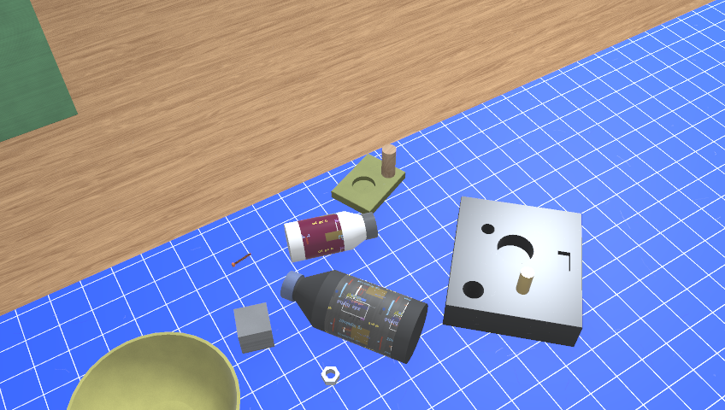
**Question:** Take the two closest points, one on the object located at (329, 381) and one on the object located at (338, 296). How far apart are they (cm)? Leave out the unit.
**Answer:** 2.8

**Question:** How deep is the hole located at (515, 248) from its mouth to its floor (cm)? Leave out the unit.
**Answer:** 2.0

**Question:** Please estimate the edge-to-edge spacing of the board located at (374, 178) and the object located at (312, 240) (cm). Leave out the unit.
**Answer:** 1.7

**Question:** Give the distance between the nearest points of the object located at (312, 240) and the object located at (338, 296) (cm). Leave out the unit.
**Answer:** 2.7

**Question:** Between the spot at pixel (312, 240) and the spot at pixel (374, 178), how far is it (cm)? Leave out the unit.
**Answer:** 13.8

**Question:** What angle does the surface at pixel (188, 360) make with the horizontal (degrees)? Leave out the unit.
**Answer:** 58

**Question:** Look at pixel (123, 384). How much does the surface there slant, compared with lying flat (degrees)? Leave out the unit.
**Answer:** 50

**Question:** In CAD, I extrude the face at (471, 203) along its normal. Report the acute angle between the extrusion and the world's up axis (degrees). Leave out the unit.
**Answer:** 0

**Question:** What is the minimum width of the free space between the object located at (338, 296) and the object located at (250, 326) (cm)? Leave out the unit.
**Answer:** 1.7

